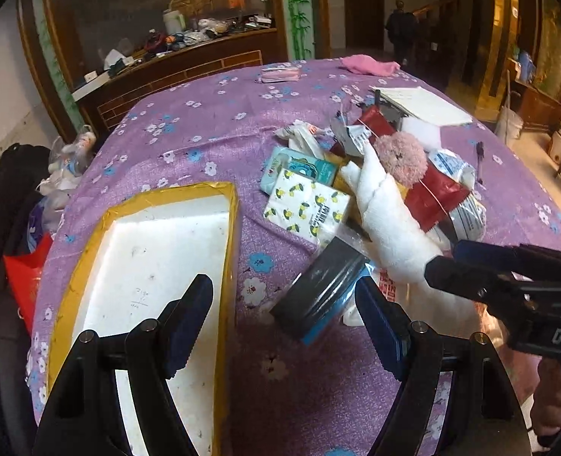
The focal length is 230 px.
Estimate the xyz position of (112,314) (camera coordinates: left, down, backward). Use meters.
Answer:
(0.151, 0.078, -0.162)

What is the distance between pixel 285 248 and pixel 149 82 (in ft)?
4.05

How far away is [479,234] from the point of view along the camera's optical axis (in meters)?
0.18

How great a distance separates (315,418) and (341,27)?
4957 millimetres

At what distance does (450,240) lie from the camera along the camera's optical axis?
0.19 m

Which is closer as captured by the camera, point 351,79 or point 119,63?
point 351,79

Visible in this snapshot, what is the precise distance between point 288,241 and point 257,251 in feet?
0.09

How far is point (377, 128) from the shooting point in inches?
8.75

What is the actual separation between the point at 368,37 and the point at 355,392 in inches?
191.96

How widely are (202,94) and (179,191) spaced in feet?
1.13

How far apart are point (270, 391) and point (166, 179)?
25.7cm

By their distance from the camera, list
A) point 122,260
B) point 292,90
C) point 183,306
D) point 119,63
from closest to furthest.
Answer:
point 183,306 → point 122,260 → point 292,90 → point 119,63

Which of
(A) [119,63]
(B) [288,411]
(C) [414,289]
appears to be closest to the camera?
(B) [288,411]

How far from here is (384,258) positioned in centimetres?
15.4

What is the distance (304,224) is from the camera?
0.20 metres

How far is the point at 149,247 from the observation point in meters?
0.21

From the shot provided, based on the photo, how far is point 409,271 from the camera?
0.462ft

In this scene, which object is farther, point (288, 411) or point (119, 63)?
point (119, 63)

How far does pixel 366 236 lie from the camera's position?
7.56 inches

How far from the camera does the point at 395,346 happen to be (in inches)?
2.57

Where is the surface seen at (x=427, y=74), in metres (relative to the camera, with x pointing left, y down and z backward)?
(-1.759, -1.821, -1.943)

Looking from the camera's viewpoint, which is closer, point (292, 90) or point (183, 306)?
point (183, 306)

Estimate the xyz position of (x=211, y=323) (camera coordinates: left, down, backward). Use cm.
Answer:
(5.2, 7.1, -16.1)
